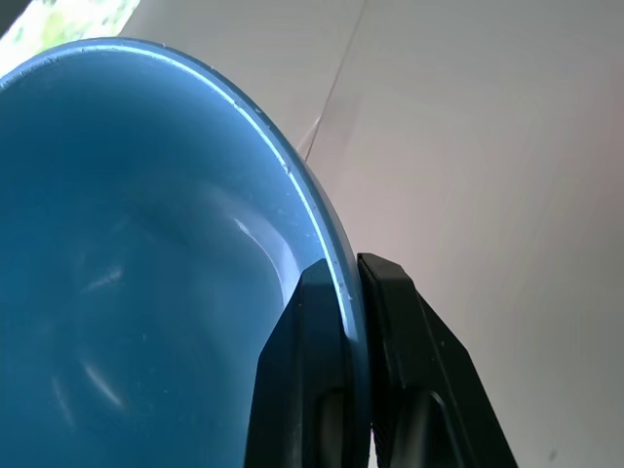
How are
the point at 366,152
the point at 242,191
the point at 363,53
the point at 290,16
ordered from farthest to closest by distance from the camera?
the point at 290,16 → the point at 363,53 → the point at 366,152 → the point at 242,191

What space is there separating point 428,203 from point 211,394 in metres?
0.145

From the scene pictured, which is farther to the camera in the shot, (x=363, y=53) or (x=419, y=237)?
(x=363, y=53)

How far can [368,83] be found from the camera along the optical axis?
274 mm

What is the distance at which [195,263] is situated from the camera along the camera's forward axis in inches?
5.26

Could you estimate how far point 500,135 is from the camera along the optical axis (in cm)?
20.7

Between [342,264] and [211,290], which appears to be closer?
[342,264]

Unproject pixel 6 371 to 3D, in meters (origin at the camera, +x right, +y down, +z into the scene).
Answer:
(-0.111, 0.050, 0.138)

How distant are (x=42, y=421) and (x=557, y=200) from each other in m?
0.231

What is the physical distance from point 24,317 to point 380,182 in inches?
7.23

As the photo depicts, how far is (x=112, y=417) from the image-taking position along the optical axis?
13.7 cm

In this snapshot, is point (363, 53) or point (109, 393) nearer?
point (109, 393)

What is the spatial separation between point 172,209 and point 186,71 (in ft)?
0.213

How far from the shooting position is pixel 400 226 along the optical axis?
21.2 cm

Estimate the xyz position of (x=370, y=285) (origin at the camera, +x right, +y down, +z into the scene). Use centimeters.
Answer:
(1.1, 1.0, 7.5)

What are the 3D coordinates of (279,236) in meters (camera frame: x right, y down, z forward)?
(-0.010, 0.000, 0.117)

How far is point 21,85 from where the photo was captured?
3.72 inches

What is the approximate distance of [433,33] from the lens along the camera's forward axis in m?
0.265

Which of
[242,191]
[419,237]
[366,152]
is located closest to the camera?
[242,191]

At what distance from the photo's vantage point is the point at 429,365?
6.1cm

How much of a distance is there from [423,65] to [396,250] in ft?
0.443

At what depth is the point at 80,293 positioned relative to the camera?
144 millimetres
